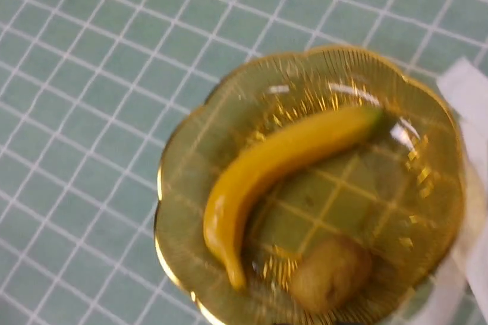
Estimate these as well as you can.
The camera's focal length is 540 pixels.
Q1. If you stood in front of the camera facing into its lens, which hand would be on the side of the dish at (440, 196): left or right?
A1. left

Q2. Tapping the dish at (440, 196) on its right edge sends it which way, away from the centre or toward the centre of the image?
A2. toward the centre

